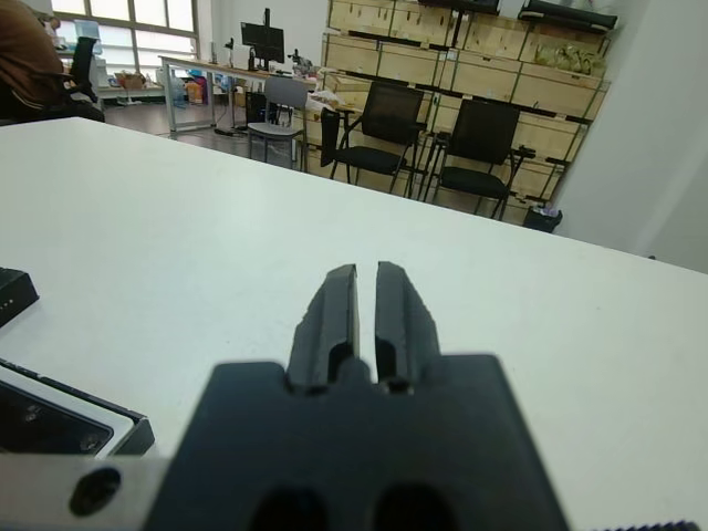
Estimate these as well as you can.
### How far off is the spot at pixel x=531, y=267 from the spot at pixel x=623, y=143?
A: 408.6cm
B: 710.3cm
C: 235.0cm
C

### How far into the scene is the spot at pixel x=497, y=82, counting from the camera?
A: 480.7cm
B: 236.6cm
B

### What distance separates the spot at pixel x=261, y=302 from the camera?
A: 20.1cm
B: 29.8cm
B

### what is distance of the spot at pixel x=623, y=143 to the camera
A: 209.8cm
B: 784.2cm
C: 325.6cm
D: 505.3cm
A

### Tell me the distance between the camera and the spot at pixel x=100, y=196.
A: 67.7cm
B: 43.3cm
B

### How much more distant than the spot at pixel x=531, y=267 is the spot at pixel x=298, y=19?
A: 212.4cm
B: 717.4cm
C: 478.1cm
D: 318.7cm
D

